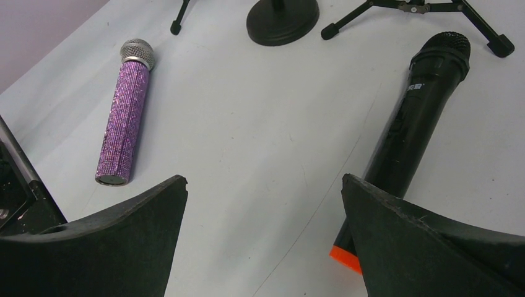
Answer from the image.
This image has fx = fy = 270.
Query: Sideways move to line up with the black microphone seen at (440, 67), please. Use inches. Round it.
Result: 6 in right
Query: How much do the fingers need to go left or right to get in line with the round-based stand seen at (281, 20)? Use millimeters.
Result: 24 mm right
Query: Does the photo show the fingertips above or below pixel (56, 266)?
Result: above
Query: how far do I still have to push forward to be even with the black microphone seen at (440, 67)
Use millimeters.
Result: 128 mm
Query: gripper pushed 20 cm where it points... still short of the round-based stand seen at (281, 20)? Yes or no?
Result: yes
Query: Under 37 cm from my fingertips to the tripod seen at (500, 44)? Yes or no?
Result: yes
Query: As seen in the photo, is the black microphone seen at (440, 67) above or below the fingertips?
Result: above
